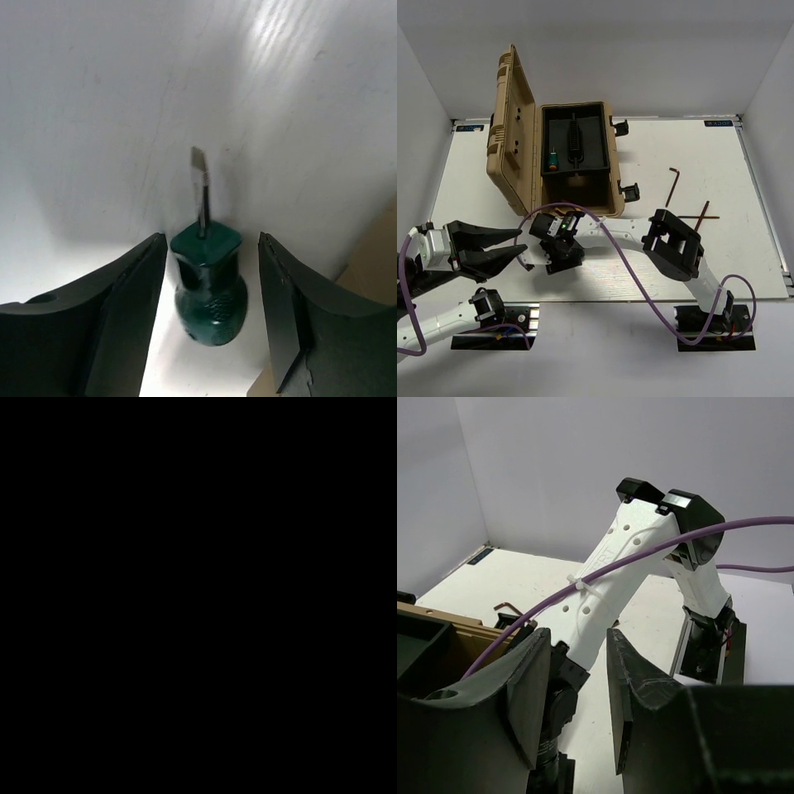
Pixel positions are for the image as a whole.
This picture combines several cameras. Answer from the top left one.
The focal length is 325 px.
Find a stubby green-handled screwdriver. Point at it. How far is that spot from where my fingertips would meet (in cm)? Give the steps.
Where the fingertips would meet: at (211, 239), depth: about 14.9 cm
Stubby green-handled screwdriver: at (209, 285), depth: about 13.0 cm
Ahead = object depth - fingertip depth = 13.0 - 14.9 = -1.9 cm
Right of the fingertips: about 0.0 cm
Down from the fingertips: about 1.6 cm
Total distance = sqrt(ahead^2 + right^2 + down^2) = sqrt((-1.9)^2 + 0.0^2 + 1.6^2) = 2.5 cm
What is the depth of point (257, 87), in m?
0.109
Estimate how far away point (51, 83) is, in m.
0.102
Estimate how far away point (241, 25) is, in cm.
9.7
